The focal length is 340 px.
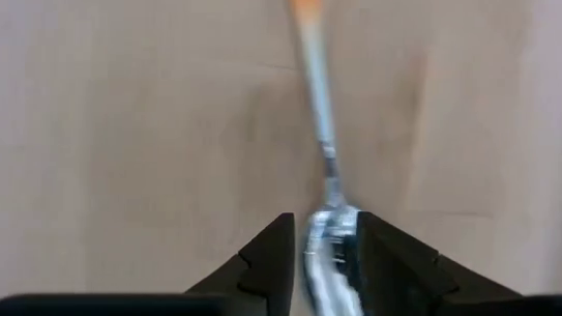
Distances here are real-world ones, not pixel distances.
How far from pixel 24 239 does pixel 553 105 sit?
25.2cm

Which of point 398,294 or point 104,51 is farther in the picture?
point 104,51

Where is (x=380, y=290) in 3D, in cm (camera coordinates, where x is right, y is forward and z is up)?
(2.5, 8.1, -3.3)

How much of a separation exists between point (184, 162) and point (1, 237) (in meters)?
0.081

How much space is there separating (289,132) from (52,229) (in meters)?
0.109

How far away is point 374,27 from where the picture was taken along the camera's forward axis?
5.76 inches

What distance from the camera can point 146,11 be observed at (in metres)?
0.136

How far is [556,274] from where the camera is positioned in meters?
0.173

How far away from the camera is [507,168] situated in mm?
162

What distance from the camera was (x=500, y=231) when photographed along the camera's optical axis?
0.545ft

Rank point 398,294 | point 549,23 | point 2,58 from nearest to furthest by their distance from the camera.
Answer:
1. point 398,294
2. point 2,58
3. point 549,23

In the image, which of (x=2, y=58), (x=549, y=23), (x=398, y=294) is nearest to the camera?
(x=398, y=294)

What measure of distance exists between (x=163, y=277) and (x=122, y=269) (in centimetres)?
1.8

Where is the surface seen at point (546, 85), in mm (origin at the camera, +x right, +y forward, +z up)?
(131, 159, 36)

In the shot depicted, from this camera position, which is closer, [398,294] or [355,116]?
[398,294]

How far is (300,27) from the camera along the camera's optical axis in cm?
14.3

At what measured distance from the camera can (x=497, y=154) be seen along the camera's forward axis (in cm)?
16.1

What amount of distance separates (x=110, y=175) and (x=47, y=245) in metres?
0.040

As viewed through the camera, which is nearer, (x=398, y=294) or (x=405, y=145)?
(x=398, y=294)

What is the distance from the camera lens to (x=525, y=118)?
16.0 centimetres

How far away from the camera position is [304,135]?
0.149 m

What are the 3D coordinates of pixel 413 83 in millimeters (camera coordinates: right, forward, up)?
(61, 151, 34)

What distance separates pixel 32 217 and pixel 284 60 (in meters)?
0.124
